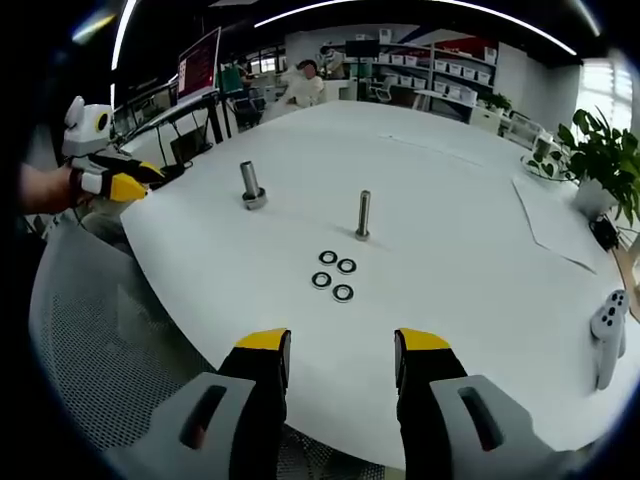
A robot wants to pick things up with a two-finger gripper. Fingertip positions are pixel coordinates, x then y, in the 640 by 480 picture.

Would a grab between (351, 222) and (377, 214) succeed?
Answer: Yes

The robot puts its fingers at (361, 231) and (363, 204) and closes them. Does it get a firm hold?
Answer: Yes

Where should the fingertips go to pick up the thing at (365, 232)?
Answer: [[340, 221], [385, 212]]

